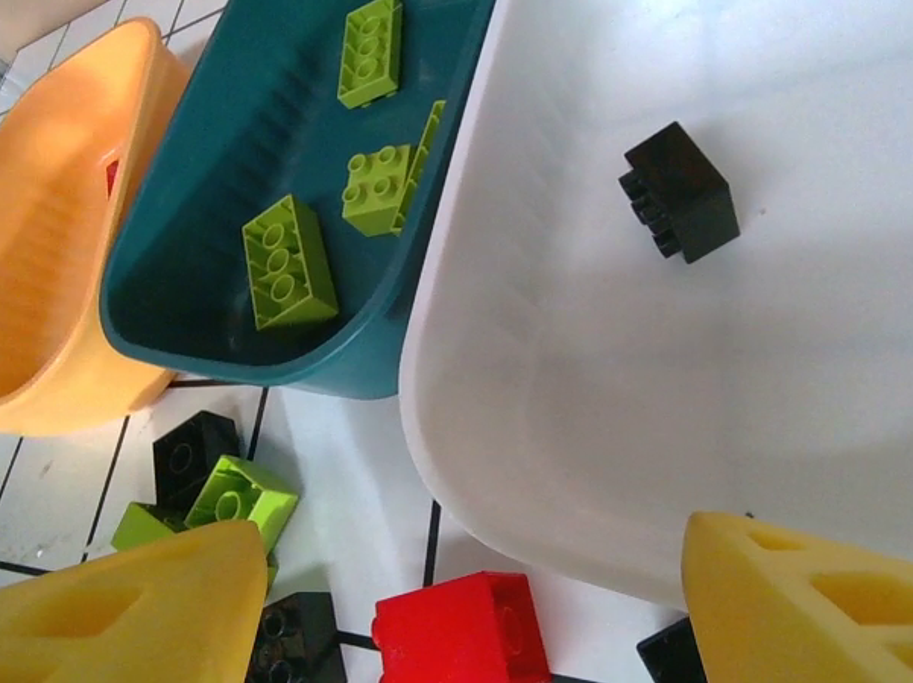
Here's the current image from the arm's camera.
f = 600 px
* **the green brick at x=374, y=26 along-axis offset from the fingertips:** 30.1 cm
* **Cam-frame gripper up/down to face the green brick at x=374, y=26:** up
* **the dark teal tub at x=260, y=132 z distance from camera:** 31.5 cm
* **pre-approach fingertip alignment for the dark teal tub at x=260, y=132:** left: 10.6 cm, then up: 2.4 cm
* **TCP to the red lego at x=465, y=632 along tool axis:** 4.3 cm
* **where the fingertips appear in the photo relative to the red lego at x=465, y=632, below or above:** above
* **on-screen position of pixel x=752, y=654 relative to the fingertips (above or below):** below
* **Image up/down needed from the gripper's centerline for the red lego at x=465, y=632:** down
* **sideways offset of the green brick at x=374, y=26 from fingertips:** left: 4.9 cm
